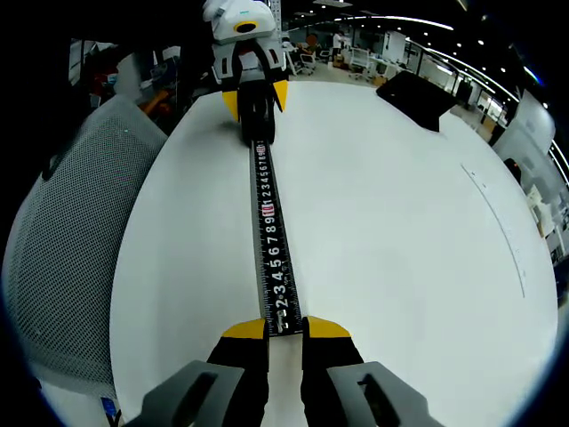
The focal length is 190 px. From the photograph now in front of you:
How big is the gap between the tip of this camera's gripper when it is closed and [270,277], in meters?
0.030

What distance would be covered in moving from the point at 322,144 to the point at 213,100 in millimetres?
358

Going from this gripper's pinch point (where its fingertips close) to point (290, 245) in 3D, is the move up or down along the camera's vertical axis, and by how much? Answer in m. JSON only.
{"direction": "up", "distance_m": 0.045}

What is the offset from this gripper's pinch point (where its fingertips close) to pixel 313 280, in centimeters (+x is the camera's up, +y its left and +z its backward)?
(1.9, -1.6, -1.5)

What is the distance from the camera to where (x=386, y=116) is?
1.014 feet

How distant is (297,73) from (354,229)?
4.292 meters

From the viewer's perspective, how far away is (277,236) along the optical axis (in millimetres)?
151

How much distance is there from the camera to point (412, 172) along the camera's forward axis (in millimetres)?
207

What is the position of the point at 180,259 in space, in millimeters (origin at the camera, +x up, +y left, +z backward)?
(-31, 99, -153)

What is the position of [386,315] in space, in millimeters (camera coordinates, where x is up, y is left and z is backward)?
(-70, -77, -121)

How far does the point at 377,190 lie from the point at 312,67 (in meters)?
4.814

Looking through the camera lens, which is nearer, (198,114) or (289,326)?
(289,326)

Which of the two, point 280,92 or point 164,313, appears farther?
point 280,92

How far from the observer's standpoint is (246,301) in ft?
0.432

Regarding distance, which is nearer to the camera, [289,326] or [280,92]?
[289,326]

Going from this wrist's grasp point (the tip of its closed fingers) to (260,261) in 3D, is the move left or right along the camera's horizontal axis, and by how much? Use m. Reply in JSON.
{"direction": "left", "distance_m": 0.024}

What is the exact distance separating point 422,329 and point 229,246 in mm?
184

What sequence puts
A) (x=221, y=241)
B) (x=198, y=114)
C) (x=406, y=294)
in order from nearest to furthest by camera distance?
(x=406, y=294)
(x=221, y=241)
(x=198, y=114)

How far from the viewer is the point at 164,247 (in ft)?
0.523

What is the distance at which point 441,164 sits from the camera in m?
0.222

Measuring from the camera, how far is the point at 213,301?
132 mm

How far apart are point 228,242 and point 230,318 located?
66 millimetres

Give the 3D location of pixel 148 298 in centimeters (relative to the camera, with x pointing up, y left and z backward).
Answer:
(-6.7, 12.8, -12.9)

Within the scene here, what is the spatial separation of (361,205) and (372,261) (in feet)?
0.205

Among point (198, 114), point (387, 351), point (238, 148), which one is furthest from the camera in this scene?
point (198, 114)

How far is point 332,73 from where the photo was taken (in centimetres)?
303.6

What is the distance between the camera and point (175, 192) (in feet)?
0.662
